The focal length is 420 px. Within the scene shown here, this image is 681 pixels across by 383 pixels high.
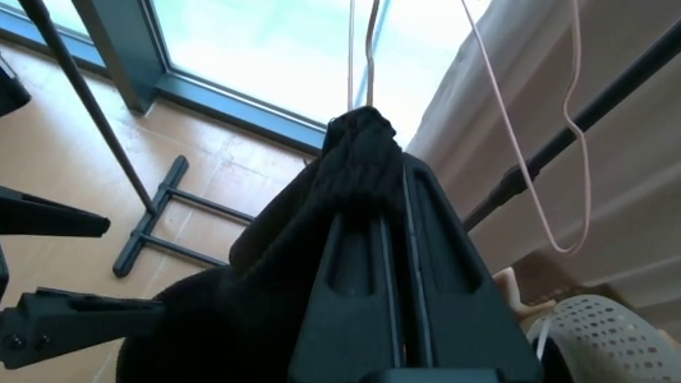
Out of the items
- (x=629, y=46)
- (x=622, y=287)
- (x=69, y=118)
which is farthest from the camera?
(x=69, y=118)

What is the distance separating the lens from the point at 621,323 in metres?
1.021

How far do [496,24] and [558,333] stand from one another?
0.963m

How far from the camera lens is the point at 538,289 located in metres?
1.187

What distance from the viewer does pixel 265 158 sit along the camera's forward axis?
4.580 ft

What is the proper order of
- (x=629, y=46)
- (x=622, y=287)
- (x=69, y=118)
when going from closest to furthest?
1. (x=629, y=46)
2. (x=622, y=287)
3. (x=69, y=118)

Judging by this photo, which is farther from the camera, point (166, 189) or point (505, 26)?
point (166, 189)

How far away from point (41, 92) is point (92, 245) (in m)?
0.585

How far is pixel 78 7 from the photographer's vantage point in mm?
1045

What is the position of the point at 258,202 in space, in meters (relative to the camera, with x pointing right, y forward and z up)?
(-0.259, 1.330, -0.035)

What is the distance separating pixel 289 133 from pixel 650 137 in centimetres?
102.9

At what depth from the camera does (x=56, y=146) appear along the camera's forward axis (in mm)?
1300

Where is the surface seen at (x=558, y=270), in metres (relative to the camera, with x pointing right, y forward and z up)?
(0.577, 1.062, -0.207)

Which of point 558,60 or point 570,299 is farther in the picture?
point 570,299

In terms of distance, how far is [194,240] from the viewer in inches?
48.95

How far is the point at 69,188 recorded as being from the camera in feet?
4.105

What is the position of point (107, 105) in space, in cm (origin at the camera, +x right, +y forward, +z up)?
(-77.6, 139.5, 28.9)

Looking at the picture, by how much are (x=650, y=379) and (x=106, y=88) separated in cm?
181.9

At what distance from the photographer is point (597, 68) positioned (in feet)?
1.771

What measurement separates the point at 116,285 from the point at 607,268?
4.142 ft

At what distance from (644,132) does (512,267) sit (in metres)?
0.708

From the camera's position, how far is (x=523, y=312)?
4.114 ft
